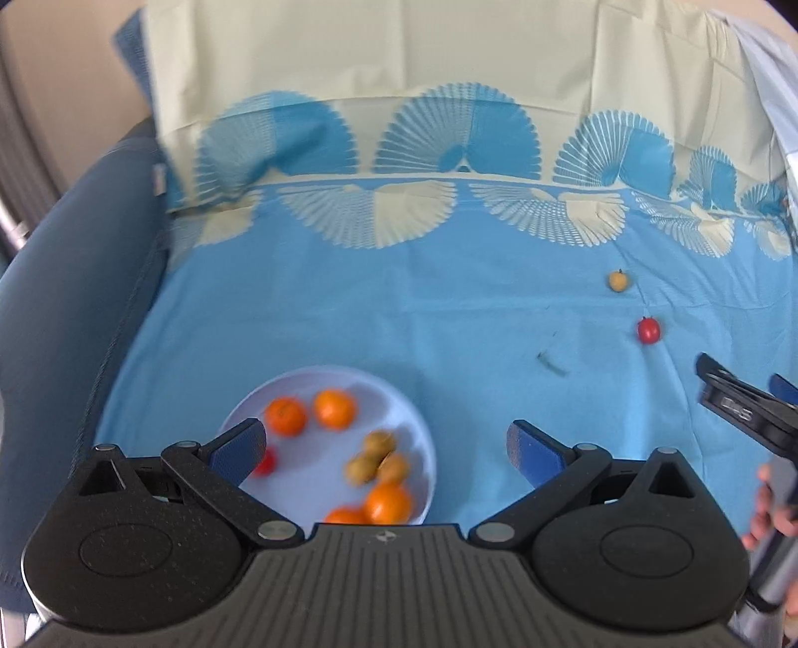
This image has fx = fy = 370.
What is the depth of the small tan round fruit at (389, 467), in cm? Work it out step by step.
Actual size ≈ 2.5 cm
Opposite edges: (378, 467), (410, 467)
Size in pixels = 410 − 378 = 32 px
Distance from the camera = focal length × actual size ÷ size in pixels = 370 × 2.5 ÷ 32 = 28.9 cm
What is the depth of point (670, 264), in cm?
42.9
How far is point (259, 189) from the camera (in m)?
0.506
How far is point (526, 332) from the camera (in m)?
0.380
